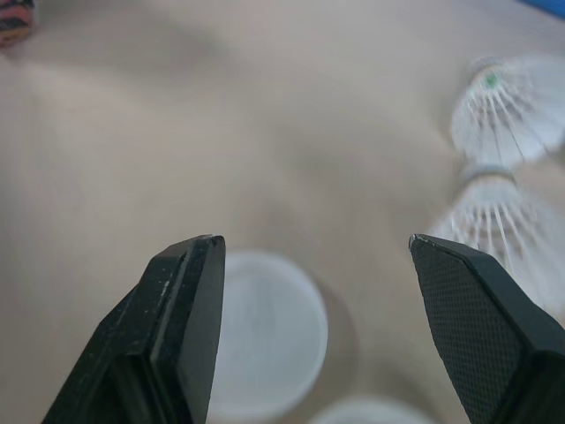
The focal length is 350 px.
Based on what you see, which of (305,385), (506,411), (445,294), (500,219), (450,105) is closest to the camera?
(506,411)

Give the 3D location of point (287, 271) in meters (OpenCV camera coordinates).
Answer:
(0.001, 0.027, 0.160)

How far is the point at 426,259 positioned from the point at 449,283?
0.048ft

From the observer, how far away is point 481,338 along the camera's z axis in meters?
0.067

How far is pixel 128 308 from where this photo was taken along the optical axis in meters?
0.062

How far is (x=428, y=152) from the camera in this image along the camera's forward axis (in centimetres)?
20.8

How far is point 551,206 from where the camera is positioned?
18.5 centimetres

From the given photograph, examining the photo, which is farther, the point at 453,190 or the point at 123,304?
the point at 453,190

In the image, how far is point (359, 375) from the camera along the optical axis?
0.129m

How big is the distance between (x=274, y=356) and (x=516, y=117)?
0.628ft

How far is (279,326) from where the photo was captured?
147 mm

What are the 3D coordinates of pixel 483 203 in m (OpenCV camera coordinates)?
(0.108, -0.005, 0.186)

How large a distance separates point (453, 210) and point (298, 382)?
4.67 inches

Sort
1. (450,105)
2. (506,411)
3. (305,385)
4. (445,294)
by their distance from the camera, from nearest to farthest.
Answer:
(506,411) < (445,294) < (305,385) < (450,105)

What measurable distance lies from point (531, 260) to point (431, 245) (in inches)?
4.45

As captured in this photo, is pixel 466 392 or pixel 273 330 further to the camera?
pixel 273 330

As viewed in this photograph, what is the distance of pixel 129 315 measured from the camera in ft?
0.198

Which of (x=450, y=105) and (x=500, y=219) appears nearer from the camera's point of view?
(x=500, y=219)

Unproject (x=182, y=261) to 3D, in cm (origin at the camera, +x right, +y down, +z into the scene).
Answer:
(-2.1, 1.0, 7.3)

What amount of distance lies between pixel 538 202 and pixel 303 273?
0.137 m

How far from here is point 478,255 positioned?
0.076 m

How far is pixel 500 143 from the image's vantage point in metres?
0.208
